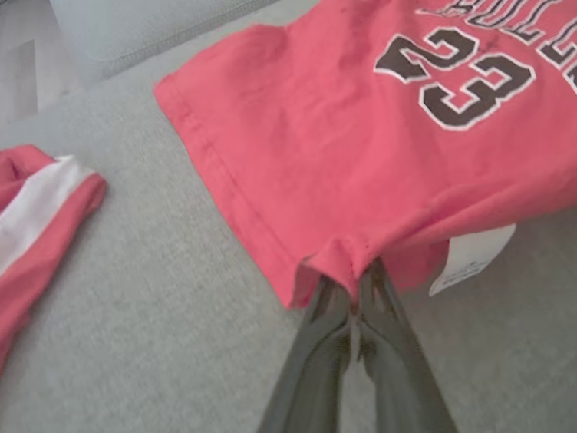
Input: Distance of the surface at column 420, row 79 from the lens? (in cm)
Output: Around 23.5 centimeters.
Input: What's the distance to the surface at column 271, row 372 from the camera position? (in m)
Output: Around 0.163 meters.
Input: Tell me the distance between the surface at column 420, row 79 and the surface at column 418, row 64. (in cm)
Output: Around 1.3 centimeters.
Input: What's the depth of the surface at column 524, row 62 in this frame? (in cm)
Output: Around 22.7 centimeters.
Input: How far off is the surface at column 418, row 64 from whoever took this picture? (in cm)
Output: Around 24.1 centimeters.
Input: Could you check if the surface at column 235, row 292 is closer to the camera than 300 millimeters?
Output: Yes.
